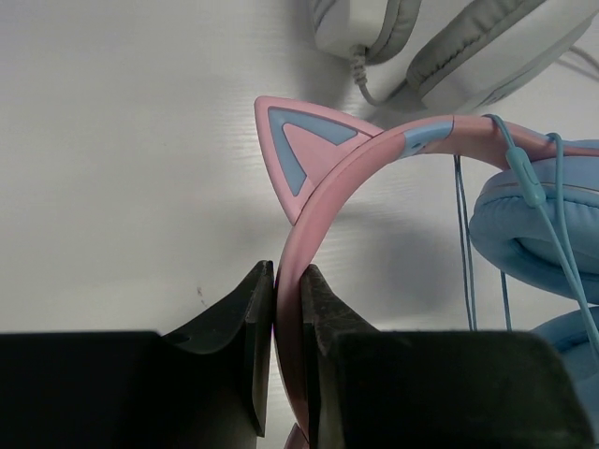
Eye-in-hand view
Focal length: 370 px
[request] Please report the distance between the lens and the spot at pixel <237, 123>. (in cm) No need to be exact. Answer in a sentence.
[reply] In this image, the depth of the spot at pixel <237, 123> is roughly 24 cm.
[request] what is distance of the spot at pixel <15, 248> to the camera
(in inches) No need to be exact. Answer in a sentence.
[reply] Measured from the camera, the spot at pixel <15, 248> is 9 in away.
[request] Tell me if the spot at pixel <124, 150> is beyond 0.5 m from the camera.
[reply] No
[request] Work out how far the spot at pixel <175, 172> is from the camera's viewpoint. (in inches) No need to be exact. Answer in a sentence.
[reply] Looking through the camera, the spot at pixel <175, 172> is about 9 in away.
